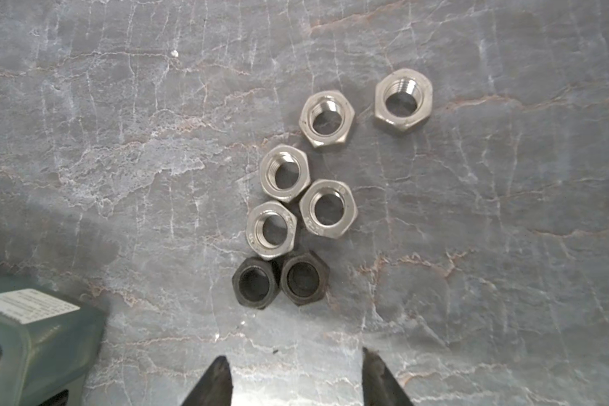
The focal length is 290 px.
The silver nut near [322, 187] measures 2.4 cm across.
The range from the camera to the black nut near [305, 271] is 13.0 cm.
The black nut near [305, 271] measures 2.1 cm across.
The camera depth at the silver nut near [322, 187] is 12.5 cm.
